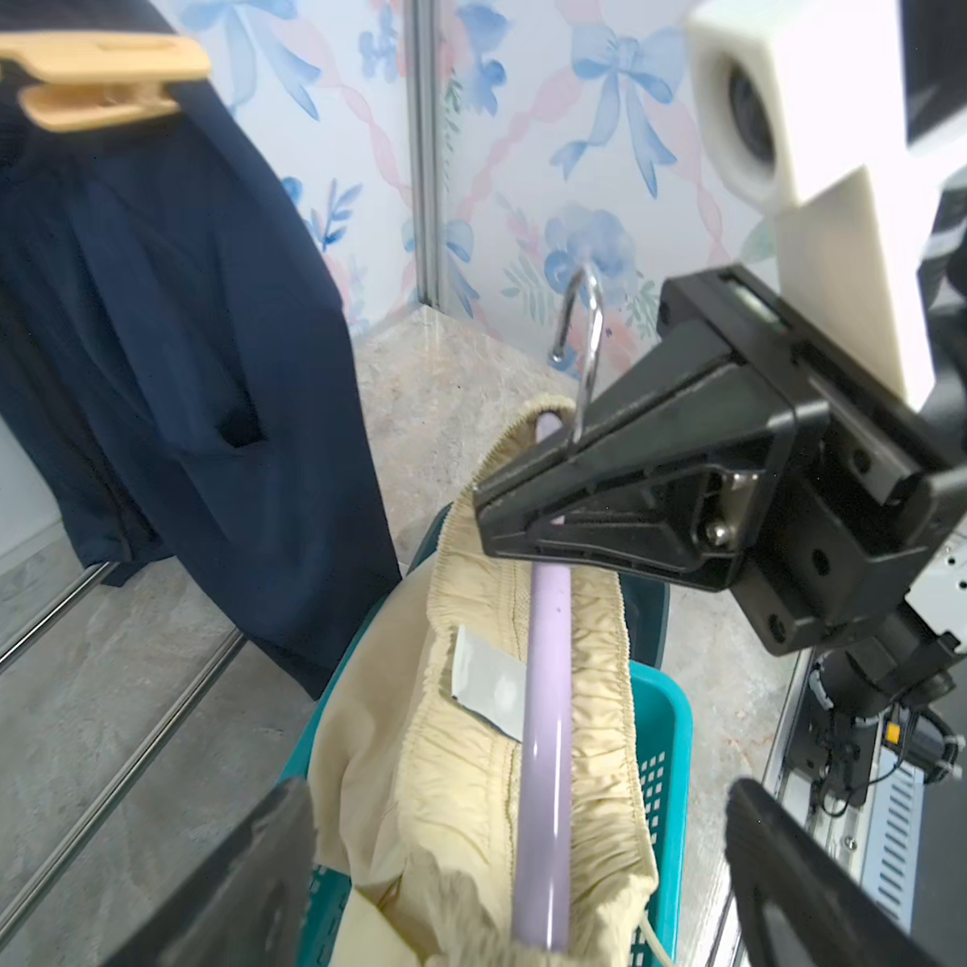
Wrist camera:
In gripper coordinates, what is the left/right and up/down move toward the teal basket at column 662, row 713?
right: 10.3 cm, down: 24.4 cm

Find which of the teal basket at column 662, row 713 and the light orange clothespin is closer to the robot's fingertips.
the light orange clothespin

